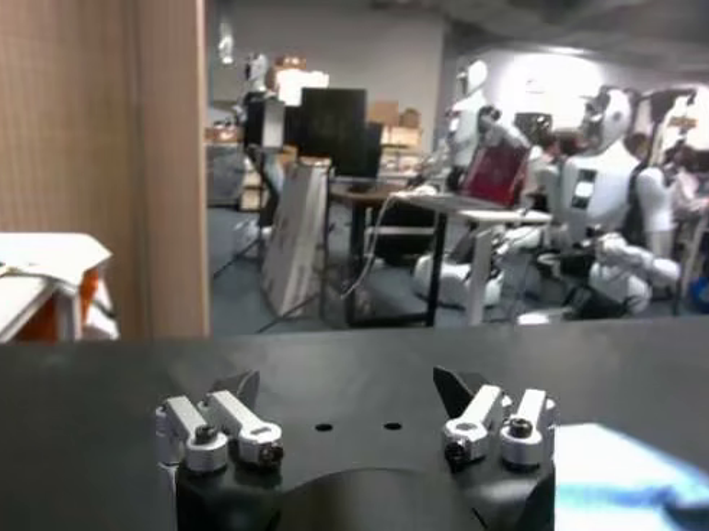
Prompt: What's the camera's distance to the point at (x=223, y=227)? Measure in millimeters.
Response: Around 4906 mm.

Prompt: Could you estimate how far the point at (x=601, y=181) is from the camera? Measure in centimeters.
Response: I'd estimate 191.5 cm.

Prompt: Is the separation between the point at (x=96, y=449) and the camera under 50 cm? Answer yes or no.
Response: Yes

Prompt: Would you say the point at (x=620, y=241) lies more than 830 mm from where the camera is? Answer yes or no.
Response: Yes

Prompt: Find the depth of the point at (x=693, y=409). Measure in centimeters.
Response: I'd say 50.5 cm.

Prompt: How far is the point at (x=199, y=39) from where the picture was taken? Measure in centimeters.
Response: I'd estimate 122.0 cm.

